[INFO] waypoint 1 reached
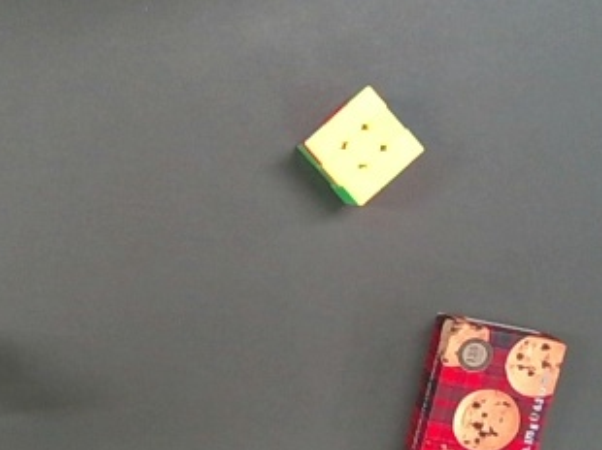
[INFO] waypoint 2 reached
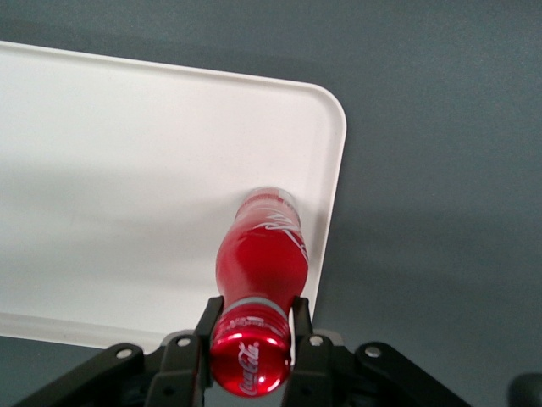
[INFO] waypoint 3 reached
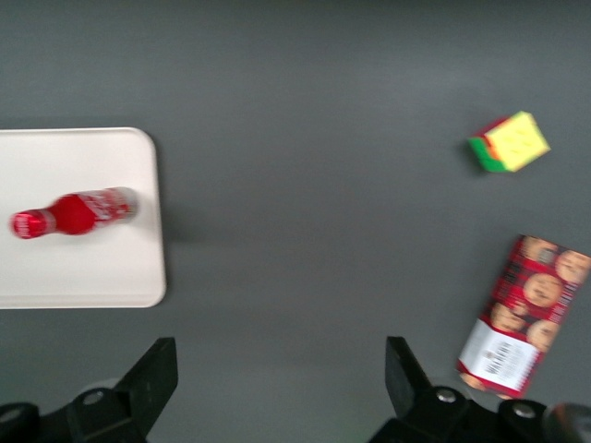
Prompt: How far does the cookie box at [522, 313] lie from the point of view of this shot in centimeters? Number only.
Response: 51.0

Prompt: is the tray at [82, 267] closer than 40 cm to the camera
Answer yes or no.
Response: no

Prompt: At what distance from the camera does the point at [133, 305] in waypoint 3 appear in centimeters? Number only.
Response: 54.2

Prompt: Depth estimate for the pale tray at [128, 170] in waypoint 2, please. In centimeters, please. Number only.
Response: 28.6

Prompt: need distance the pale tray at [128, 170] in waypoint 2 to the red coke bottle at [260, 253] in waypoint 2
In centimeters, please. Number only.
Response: 18.0

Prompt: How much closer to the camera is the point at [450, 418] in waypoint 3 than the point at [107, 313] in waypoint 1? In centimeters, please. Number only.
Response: 45.9

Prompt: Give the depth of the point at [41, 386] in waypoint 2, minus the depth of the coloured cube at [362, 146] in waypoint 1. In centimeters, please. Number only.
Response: -15.9

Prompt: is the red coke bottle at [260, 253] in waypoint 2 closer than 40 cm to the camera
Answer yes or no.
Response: yes

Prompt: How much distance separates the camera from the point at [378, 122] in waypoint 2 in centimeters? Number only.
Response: 27.8

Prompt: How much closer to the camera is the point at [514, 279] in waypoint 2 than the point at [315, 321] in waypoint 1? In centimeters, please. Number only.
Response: 25.2

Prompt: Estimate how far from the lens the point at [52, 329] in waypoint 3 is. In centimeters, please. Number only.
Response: 55.7

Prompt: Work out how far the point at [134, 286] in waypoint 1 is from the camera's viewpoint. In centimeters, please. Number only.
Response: 54.5

